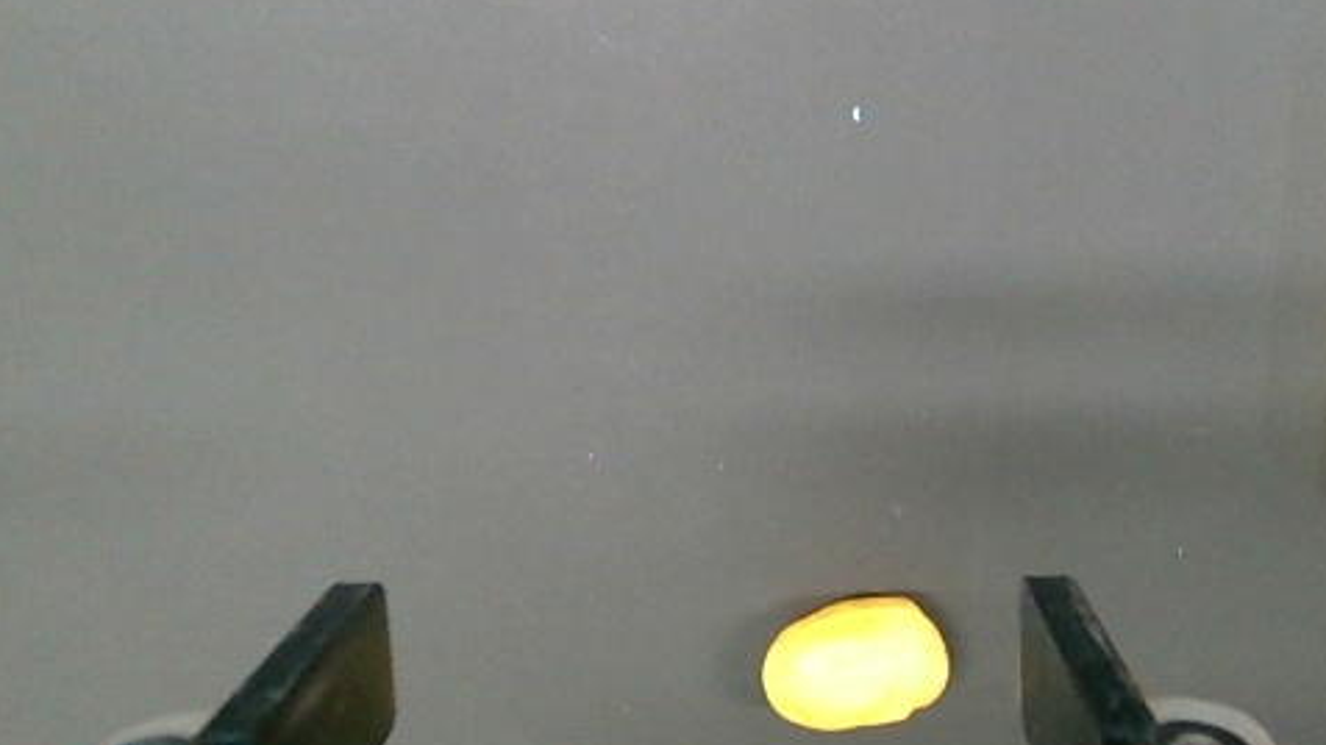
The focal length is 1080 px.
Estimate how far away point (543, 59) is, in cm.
51.1
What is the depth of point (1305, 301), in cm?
52.0
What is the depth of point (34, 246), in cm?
53.3
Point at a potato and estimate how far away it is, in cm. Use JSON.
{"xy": [860, 662], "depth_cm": 51.7}
